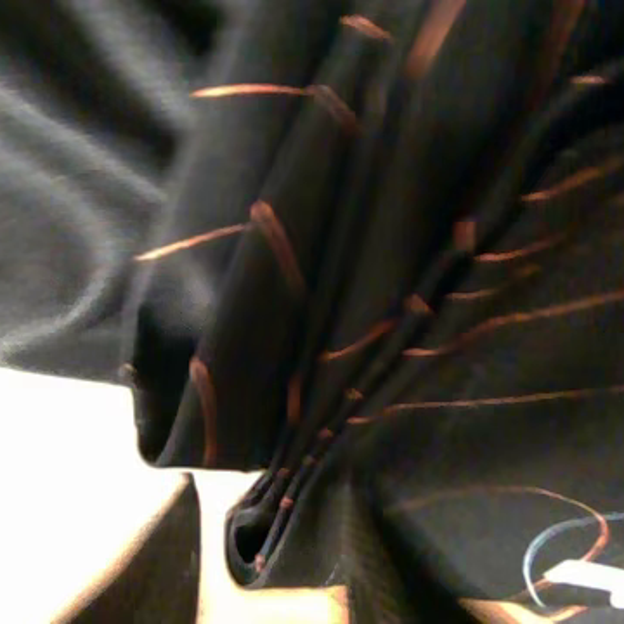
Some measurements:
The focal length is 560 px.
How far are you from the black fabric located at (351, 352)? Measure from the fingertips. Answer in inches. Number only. 1.3
